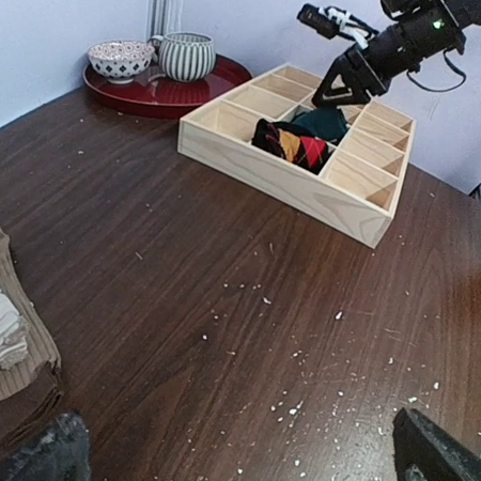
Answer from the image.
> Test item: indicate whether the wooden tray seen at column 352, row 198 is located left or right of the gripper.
right
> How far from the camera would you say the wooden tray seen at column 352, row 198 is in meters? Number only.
0.36
